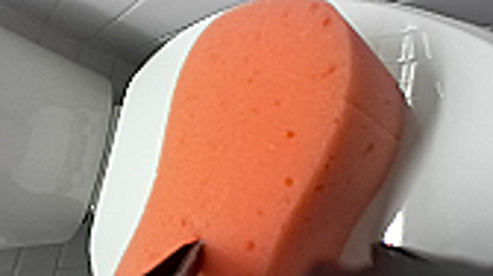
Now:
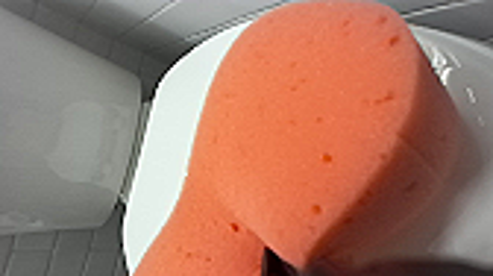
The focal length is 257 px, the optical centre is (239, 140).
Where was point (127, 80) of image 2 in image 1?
[97, 84]
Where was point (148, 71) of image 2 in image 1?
[120, 76]
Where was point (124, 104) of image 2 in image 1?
[94, 108]
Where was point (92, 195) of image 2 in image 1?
[59, 207]
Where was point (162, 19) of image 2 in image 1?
[131, 18]
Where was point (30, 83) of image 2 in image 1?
out of view
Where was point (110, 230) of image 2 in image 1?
[77, 246]
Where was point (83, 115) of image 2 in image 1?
[48, 121]
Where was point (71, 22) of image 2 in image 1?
[35, 22]
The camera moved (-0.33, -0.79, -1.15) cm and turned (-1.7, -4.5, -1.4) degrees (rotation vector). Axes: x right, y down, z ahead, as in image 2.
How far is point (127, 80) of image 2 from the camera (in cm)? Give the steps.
Match in image 1: (97, 84)
Lens distortion: small
Without the rotation = (97, 84) rotated by (1.7, 4.5, 1.4) degrees = (123, 75)
Disparity in y = 75 − 80 = -5 px, too small to triangulate
Estimated depth ≈ 50.7 cm
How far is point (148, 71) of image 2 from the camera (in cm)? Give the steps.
Match in image 1: (120, 76)
Lens distortion: small
Without the rotation = (120, 76) rotated by (1.7, 4.5, 1.4) degrees = (145, 67)
Disparity in y = 67 − 71 = -4 px, too small to triangulate
Estimated depth ≈ 65.8 cm
